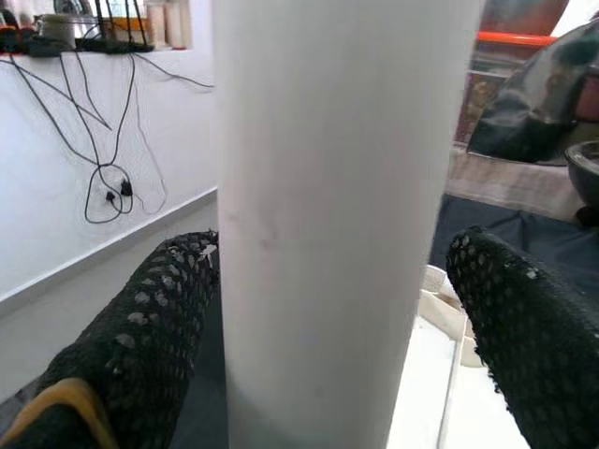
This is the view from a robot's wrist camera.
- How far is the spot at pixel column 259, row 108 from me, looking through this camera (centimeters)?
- 5.8cm.
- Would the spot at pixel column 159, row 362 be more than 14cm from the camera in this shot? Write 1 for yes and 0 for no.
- 0
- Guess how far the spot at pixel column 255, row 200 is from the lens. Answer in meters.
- 0.061m.
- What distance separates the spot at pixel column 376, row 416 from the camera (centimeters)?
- 7.6cm.
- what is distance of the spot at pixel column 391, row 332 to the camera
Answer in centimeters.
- 7.1cm.
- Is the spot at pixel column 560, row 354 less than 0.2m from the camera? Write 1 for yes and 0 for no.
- 1
